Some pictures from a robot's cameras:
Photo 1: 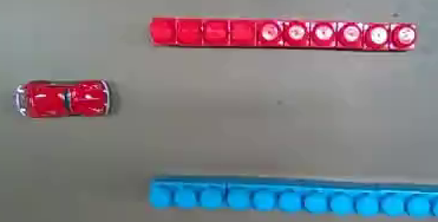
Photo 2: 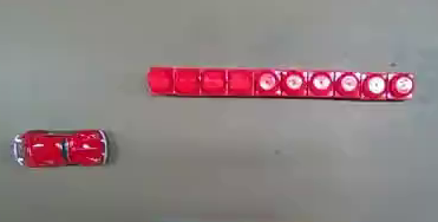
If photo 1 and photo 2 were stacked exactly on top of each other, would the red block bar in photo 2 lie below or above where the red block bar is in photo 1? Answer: Below.
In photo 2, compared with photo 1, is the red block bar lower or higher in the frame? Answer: Lower.
